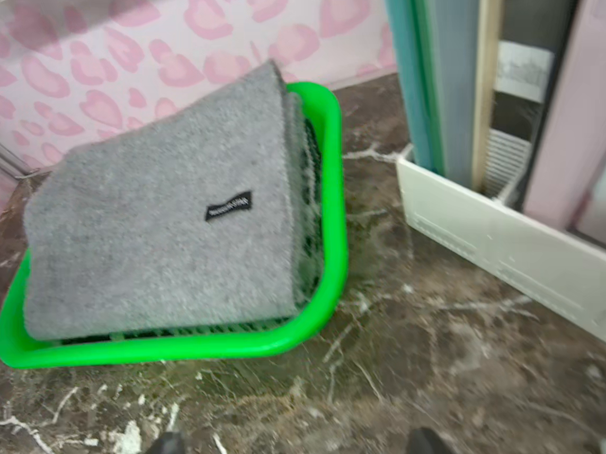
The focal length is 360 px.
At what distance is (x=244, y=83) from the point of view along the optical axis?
1.148ft

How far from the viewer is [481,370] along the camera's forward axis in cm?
27.8

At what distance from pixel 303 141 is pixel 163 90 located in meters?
0.351

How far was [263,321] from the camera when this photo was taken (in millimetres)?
276

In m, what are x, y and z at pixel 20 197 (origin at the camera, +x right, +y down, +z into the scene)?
(-0.567, -0.055, 0.695)

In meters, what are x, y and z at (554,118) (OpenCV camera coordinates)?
(0.125, -0.050, 0.186)

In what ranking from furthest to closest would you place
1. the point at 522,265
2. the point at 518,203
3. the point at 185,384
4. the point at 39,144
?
the point at 39,144
the point at 185,384
the point at 522,265
the point at 518,203

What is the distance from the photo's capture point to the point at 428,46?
0.706 ft

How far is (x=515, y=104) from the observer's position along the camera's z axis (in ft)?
0.833

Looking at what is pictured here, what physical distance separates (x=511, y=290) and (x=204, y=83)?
0.497 meters

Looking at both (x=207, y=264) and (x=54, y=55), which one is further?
(x=54, y=55)

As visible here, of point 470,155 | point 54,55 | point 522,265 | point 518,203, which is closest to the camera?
point 518,203

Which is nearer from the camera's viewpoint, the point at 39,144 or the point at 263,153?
the point at 263,153

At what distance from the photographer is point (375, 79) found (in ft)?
1.626

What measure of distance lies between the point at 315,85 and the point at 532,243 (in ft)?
0.763

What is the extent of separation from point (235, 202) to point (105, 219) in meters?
0.154

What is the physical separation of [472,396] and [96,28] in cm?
62.3

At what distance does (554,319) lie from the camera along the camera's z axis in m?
0.279

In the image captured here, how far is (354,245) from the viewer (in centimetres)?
37.2

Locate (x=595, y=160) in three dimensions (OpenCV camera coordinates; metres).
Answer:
(0.172, -0.036, 0.219)

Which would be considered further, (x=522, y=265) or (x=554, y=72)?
(x=522, y=265)

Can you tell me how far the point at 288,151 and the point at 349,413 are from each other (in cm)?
21.7

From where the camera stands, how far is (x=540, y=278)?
0.870 feet
